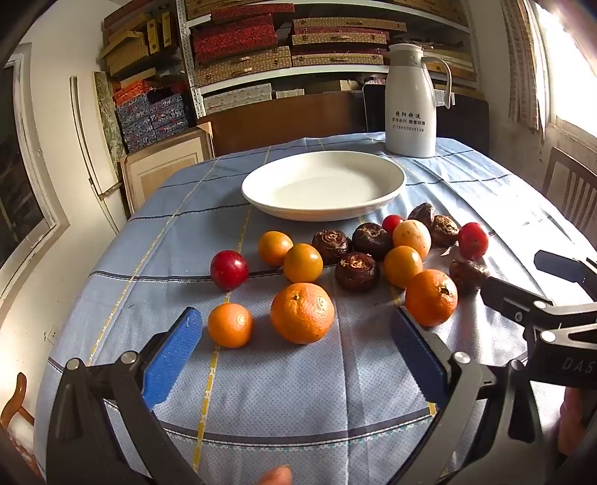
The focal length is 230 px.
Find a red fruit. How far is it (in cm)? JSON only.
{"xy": [228, 268], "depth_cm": 21.7}
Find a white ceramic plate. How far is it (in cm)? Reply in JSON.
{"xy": [318, 185], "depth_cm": 37.7}
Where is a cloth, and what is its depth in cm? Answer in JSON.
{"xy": [338, 408], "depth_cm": 12.1}
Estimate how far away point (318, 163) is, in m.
0.440
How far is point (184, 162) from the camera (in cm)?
112.5
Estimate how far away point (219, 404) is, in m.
0.129
